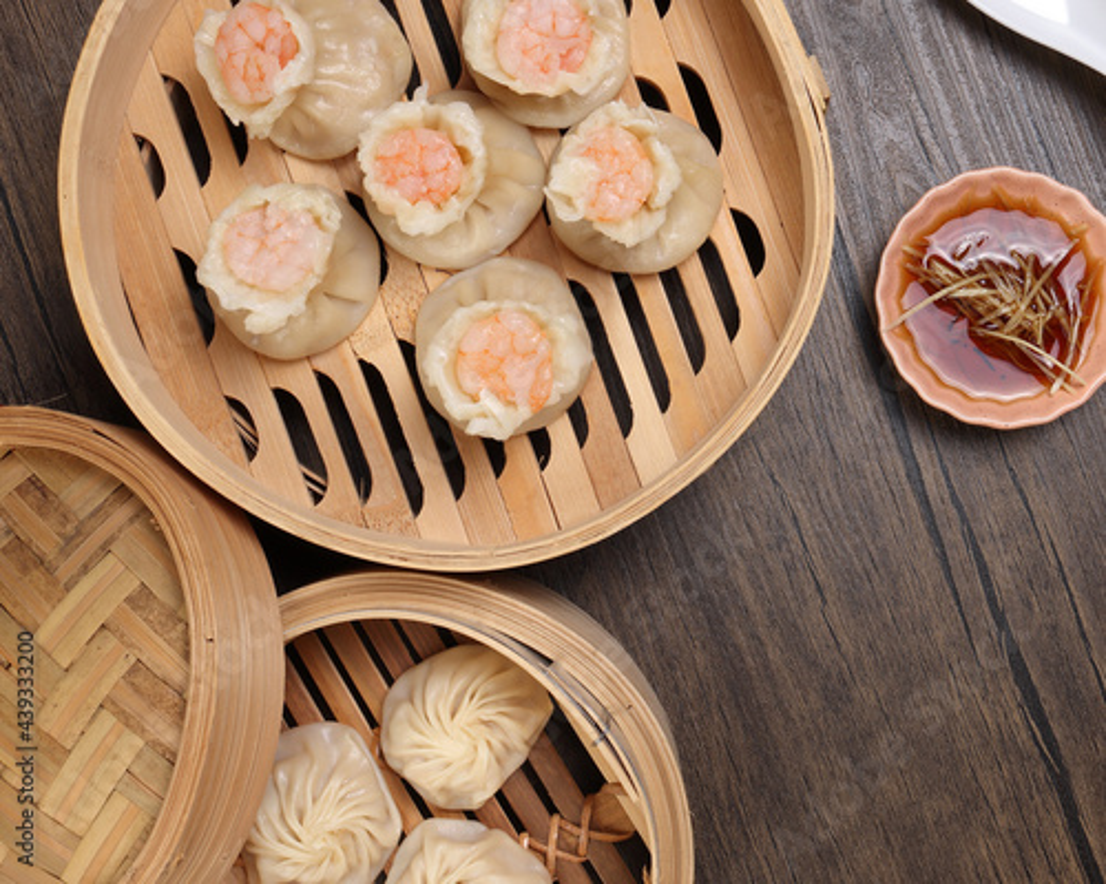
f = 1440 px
### How far is the dumpling pleated wrapper @ 478,186 from where the picture was taken? Report lengths in centimetres.
37.4

### How far is the pink shrimp topping @ 273,246 from where the picture was taken? Report lengths in centimetres.
36.7

### How far is the spot at 786,604 from where the picture was taken? Report lengths in centimetres.
43.6

### How far is the dark dipping sauce from where the picture was taken? Report lengths in centimetres.
42.1

### How far is the spot at 171,615 from where the picture was taken? Report lengths in centimetres.
35.5

### How far is the spot at 728,670 from where the picture was taken? Report lengths in centimetres.
43.7

### distance from camera to the spot at 158,100? Report lengths in centimetres.
38.1

